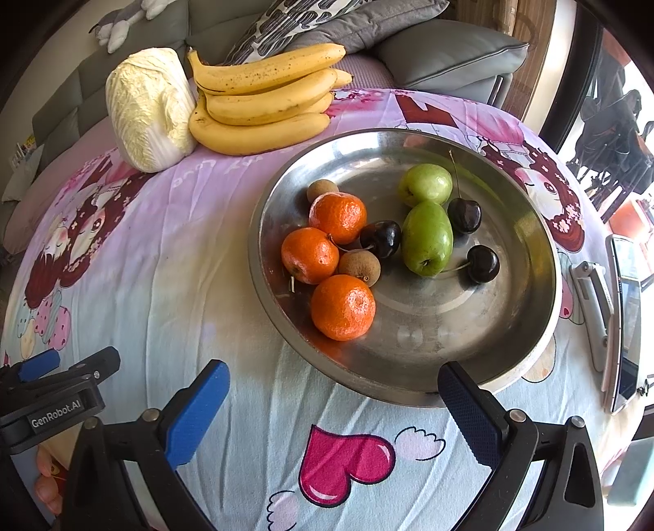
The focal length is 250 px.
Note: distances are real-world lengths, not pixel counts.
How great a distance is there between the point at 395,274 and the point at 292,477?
0.149m

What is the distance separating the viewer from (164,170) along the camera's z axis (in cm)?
25.5

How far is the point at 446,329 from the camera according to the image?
15.5 centimetres

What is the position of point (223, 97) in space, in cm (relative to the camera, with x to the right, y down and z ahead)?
(-12.2, -21.5, 20.3)

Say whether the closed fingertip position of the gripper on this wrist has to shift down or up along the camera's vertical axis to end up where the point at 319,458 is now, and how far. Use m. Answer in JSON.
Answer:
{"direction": "down", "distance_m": 0.060}

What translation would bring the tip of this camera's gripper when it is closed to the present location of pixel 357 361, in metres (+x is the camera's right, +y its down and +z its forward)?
(0.014, 0.005, 0.008)

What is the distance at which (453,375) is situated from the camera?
0.092m

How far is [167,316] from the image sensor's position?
0.164 m

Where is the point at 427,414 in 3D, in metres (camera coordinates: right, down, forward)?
(0.056, 0.074, 0.127)

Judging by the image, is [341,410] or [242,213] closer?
[341,410]

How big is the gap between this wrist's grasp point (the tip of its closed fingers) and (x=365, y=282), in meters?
0.052

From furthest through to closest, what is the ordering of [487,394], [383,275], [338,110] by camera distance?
[338,110], [383,275], [487,394]

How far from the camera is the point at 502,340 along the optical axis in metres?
0.141

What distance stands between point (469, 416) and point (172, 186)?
325 mm

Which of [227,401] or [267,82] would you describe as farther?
[267,82]

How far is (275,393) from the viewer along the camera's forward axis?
0.137 meters

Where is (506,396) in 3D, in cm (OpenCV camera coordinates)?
(11.5, 7.2, 12.5)

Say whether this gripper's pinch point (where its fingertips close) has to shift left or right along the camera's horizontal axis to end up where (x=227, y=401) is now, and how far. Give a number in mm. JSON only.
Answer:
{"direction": "left", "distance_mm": 65}

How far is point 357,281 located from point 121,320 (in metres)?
0.204

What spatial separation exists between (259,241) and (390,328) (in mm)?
101

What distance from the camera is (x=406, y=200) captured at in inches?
7.22

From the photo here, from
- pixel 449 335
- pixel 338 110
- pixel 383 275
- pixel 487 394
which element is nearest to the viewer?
pixel 487 394

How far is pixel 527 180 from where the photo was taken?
0.692ft

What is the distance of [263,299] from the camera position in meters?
0.136

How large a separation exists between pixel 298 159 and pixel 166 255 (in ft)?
0.473

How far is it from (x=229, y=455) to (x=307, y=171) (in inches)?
8.54

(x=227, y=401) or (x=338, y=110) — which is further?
(x=338, y=110)
